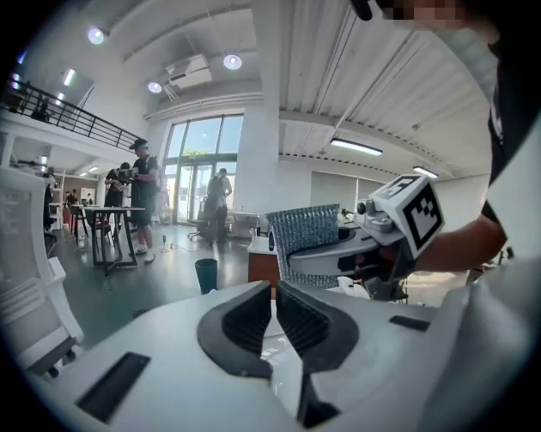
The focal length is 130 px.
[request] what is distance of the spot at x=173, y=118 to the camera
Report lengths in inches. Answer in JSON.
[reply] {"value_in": 140.4}
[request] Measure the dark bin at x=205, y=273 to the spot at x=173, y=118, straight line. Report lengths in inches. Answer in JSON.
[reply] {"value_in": 231.1}
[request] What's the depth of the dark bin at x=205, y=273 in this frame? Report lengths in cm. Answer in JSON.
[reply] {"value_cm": 108.9}
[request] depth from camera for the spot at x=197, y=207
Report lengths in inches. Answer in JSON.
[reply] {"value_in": 164.4}
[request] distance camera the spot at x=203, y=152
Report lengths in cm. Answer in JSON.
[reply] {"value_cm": 401.3}
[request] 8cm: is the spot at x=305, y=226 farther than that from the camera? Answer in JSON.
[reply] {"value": true}
